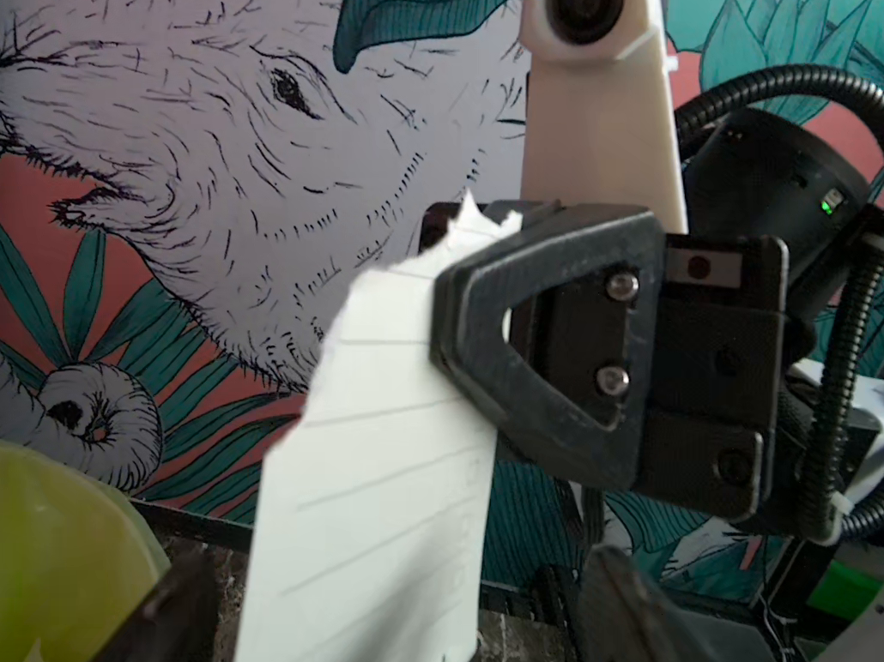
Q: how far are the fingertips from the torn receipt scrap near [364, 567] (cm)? 0.5 cm
